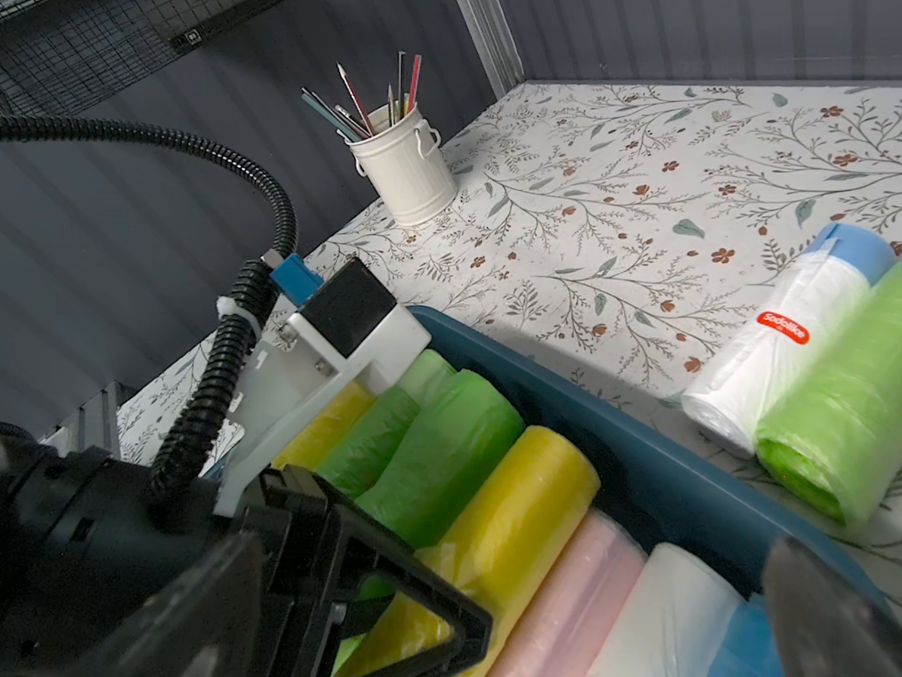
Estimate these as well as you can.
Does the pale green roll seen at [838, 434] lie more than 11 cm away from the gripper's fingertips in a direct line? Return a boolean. true
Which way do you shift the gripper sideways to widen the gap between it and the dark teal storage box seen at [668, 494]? left
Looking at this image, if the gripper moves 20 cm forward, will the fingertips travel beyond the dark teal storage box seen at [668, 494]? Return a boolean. true
